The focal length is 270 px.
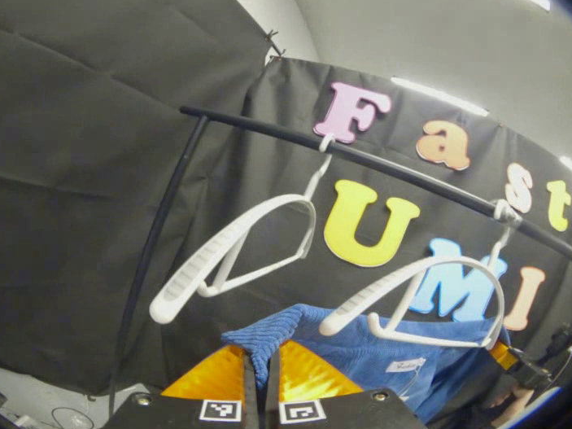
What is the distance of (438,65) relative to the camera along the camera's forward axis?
7.328 feet

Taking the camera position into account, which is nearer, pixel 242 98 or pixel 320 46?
pixel 242 98

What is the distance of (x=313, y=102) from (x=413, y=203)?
0.67 m

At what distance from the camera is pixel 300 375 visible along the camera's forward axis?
91mm

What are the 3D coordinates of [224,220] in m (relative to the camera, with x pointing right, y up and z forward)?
(-0.228, -0.025, 0.937)

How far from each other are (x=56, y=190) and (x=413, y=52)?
3600 millimetres

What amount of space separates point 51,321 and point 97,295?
224 mm

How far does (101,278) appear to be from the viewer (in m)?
0.68

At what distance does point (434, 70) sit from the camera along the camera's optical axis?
2.37m

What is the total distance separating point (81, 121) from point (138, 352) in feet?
3.35

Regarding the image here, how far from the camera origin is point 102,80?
0.51 m

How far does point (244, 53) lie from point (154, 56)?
51.7cm

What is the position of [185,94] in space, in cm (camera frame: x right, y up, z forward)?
(-36.0, 49.9, 80.3)

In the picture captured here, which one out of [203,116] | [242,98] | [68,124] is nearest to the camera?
[203,116]

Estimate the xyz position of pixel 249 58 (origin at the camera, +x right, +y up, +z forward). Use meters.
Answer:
(-0.154, 0.857, 1.034)

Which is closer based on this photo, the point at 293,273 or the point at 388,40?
the point at 293,273

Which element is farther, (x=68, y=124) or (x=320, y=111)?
(x=320, y=111)

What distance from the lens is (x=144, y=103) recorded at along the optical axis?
2.189 feet

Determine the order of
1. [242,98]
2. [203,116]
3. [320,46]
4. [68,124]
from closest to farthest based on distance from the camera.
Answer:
[203,116] → [68,124] → [242,98] → [320,46]

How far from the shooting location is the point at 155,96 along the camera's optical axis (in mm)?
703

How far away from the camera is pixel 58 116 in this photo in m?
0.43

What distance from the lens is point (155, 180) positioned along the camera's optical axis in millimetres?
793

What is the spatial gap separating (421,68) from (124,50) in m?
3.38
